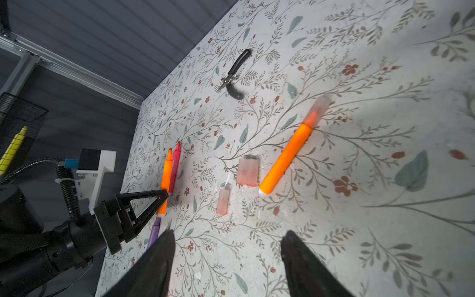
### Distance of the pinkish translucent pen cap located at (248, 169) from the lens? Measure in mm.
239 mm from the camera.

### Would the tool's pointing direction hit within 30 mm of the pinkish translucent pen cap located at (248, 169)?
No

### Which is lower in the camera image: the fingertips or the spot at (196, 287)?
In the camera image, the spot at (196, 287) appears lower than the fingertips.

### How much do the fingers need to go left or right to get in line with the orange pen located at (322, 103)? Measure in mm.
Estimate: 113 mm to the right.

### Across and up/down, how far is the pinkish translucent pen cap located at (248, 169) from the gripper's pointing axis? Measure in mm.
The gripper should go 30 mm to the right and 49 mm down.

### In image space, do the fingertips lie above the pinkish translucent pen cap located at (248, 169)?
No.

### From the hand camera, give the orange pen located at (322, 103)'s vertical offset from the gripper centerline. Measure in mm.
Go 40 mm up.

